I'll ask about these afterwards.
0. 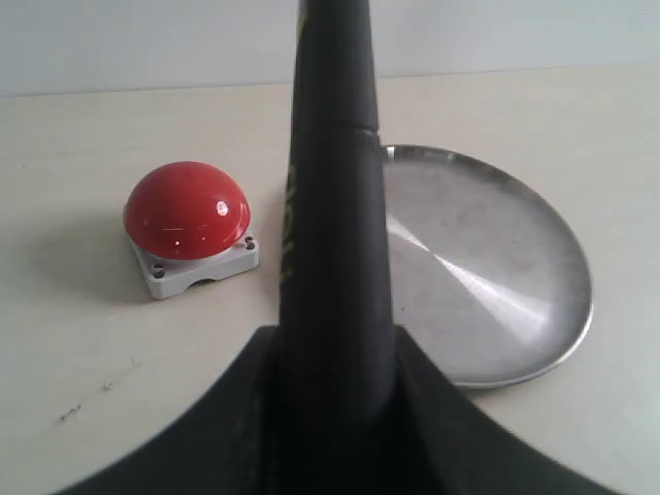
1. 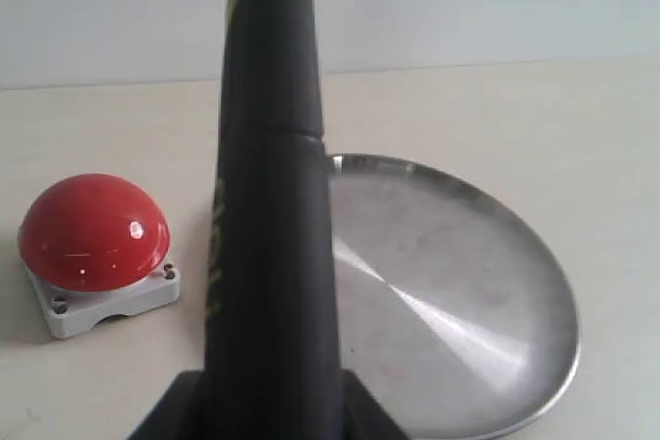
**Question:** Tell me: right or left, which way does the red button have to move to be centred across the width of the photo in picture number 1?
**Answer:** right

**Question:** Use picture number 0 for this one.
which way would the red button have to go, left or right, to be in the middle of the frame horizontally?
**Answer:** right

